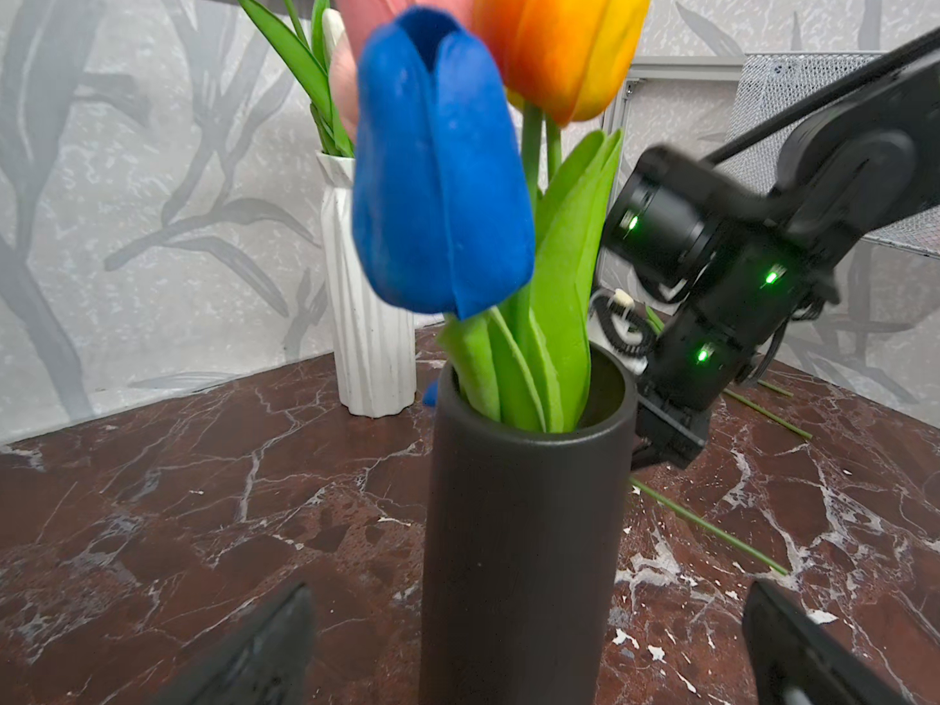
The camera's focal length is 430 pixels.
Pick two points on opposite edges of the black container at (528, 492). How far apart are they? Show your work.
Real size ~ 6.7 cm
Edges: (425, 540), (616, 555)
Size in the image = sqrt((616 - 425)**2 + (555 - 540)**2) = 192 px
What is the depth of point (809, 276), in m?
0.246
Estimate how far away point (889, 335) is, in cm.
61.8
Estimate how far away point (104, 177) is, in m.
0.401
